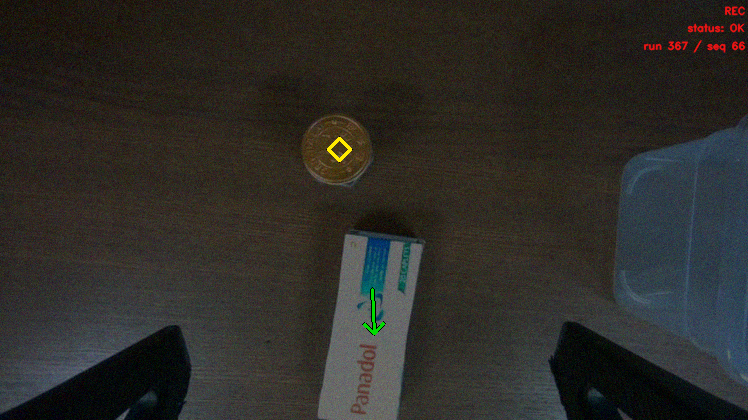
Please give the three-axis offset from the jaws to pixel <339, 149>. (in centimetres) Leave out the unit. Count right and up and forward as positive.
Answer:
(-2, +1, +14)
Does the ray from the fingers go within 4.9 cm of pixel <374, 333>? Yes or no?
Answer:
No.
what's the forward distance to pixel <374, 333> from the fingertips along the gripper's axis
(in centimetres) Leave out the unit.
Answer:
10
